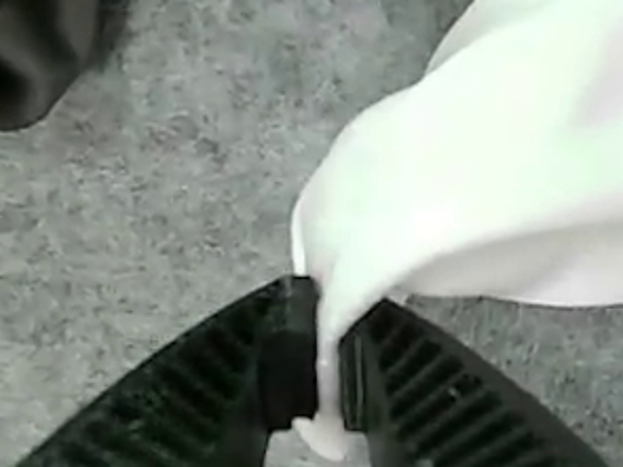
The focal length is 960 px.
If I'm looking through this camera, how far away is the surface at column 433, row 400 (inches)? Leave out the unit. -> 4.2
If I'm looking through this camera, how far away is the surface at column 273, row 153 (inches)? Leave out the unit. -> 6.3
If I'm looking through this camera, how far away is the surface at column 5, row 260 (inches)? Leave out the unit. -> 6.9
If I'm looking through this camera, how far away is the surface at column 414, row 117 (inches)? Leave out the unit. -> 5.4
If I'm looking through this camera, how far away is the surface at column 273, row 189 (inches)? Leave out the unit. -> 6.4
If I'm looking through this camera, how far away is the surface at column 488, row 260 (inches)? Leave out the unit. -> 5.5
